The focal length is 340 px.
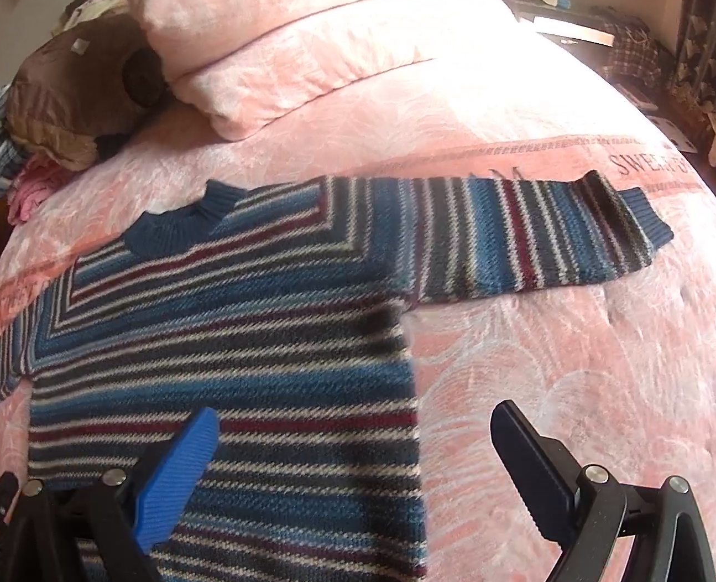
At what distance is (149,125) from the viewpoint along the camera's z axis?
0.627 meters

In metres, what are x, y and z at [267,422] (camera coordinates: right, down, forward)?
(-0.076, 0.110, 0.263)

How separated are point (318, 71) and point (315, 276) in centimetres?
36.8

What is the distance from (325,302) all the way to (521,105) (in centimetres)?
46.8

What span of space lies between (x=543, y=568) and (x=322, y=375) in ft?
0.836

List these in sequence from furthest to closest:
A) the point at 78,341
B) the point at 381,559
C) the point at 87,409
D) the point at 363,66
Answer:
the point at 363,66 → the point at 78,341 → the point at 87,409 → the point at 381,559

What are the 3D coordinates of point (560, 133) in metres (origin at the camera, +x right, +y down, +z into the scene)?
(0.315, -0.249, 0.418)

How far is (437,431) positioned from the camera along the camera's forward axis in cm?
24.8

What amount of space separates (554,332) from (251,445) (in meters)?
0.286

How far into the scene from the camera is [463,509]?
0.212m

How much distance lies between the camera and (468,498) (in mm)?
216

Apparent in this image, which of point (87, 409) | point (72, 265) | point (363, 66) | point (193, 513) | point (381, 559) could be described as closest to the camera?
point (381, 559)

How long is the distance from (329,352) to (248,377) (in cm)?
7.7

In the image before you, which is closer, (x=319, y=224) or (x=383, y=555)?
(x=383, y=555)

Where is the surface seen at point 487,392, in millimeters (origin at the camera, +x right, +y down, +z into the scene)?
(107, 83, 256)

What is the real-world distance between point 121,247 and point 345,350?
36.7 cm

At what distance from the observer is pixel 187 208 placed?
1.365 ft

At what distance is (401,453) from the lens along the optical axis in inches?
9.03

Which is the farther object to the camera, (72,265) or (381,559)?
(72,265)

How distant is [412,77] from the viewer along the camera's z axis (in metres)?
0.536

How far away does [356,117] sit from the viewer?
482 mm

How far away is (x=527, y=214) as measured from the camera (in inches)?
13.09

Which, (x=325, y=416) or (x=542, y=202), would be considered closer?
(x=325, y=416)
